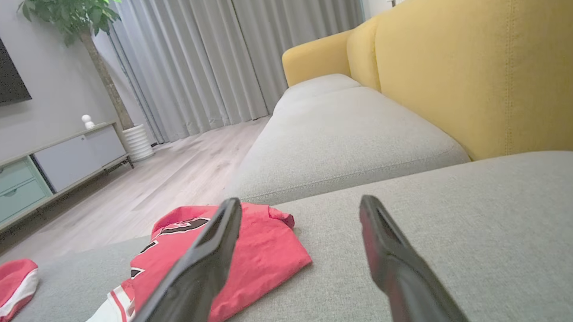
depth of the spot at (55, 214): 2.18m
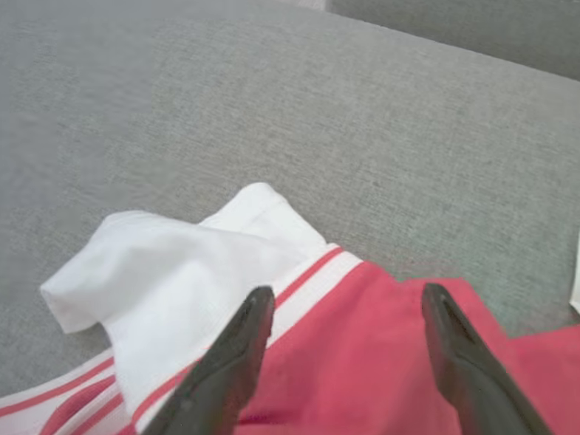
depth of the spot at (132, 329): 0.14m
